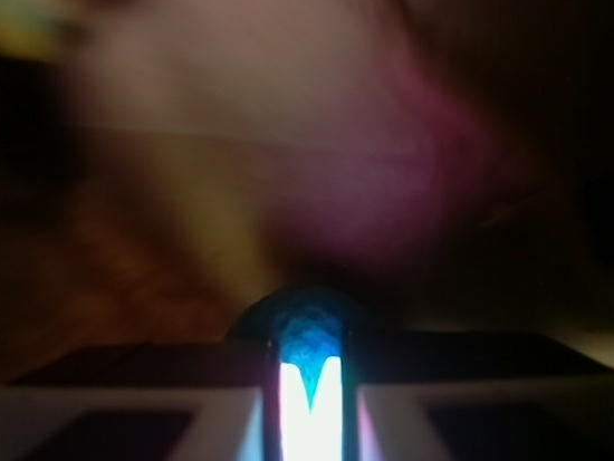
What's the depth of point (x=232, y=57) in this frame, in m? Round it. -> Looks like 0.06 m.
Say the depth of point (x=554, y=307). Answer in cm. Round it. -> Point (x=554, y=307) sits about 7 cm away.
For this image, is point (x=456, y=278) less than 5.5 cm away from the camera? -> Nope.
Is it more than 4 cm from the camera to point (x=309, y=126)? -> Yep.
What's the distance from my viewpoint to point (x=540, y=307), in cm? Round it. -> The camera is 7 cm from point (x=540, y=307).
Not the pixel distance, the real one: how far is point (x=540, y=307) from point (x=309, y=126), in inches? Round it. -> 2 in
